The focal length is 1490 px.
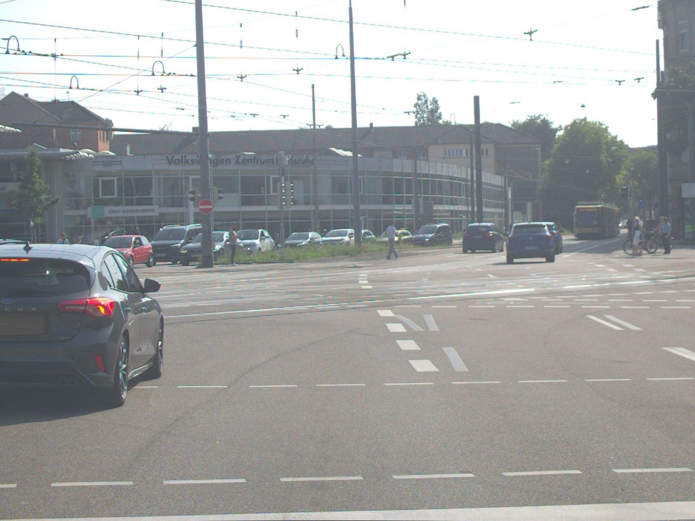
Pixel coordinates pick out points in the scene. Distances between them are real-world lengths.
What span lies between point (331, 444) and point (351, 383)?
180 inches

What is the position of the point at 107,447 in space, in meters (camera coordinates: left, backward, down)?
(1.72, -10.64, 1.34)

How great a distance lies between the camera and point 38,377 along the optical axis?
12.0 metres

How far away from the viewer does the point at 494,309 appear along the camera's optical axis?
26.7 m

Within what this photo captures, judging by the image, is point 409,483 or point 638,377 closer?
point 409,483

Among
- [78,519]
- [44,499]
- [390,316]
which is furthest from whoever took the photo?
[390,316]

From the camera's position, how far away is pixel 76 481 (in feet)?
30.2

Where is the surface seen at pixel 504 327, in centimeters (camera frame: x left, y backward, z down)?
(-242, -2295, 103)

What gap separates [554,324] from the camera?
77.9 ft

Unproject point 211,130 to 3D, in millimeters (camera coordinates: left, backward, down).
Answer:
(5411, -59237, -5151)

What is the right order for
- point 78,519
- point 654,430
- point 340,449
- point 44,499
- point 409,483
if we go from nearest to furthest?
point 78,519, point 44,499, point 409,483, point 340,449, point 654,430

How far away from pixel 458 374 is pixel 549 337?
5.17 metres

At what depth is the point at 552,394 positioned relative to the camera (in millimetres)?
14333

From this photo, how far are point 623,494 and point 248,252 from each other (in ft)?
185

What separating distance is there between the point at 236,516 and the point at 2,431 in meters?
3.97

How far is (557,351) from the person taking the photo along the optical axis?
19.2 m

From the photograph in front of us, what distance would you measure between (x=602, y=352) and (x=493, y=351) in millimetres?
1383

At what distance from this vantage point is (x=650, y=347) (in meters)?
19.6

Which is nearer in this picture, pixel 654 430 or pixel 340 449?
pixel 340 449

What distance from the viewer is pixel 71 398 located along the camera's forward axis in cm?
1249

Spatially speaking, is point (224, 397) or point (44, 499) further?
point (224, 397)

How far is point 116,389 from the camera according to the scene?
1241 centimetres

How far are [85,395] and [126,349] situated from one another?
52 centimetres
